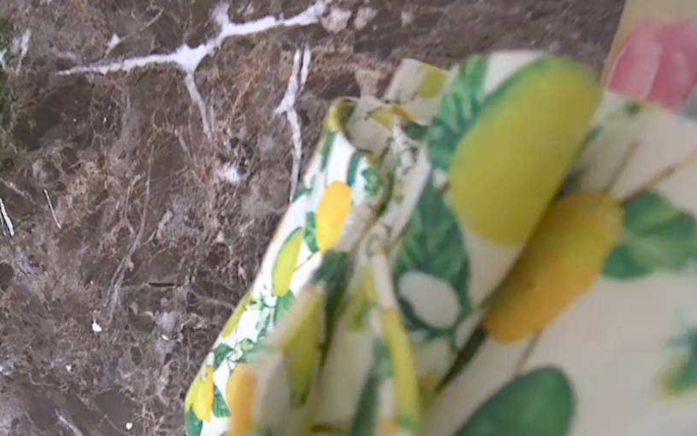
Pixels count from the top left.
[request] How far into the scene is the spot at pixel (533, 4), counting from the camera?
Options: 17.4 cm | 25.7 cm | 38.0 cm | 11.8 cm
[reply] 25.7 cm
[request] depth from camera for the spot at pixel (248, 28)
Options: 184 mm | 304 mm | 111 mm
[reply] 304 mm
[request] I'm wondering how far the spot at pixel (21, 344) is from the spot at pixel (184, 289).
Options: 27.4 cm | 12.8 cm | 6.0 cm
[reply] 12.8 cm
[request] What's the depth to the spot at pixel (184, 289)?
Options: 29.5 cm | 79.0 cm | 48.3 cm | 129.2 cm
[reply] 29.5 cm
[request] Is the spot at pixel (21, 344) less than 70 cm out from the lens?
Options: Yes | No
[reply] Yes
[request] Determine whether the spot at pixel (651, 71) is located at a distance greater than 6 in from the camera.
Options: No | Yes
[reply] Yes
